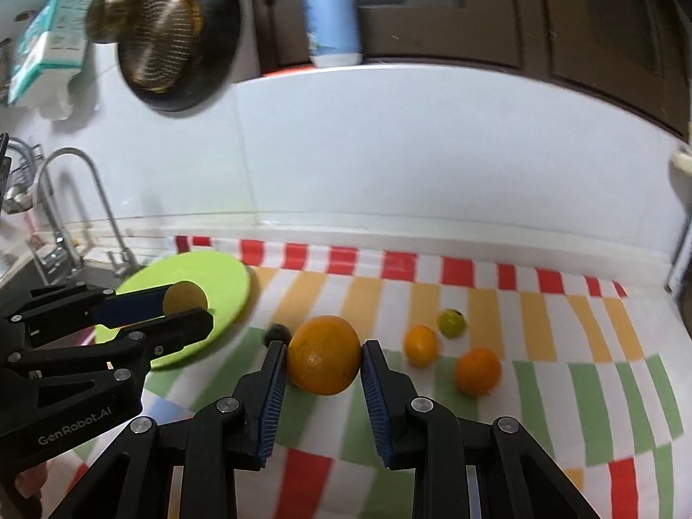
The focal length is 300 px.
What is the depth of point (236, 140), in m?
0.36
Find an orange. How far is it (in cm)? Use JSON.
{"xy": [323, 351], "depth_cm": 11.0}
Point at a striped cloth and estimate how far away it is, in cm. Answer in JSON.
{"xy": [323, 494], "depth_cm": 16.2}
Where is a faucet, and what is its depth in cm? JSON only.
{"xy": [128, 265], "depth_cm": 41.8}
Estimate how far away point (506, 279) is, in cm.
32.0
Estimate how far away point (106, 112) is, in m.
0.37
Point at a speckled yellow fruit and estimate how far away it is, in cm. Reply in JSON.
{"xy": [184, 295], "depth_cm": 15.3}
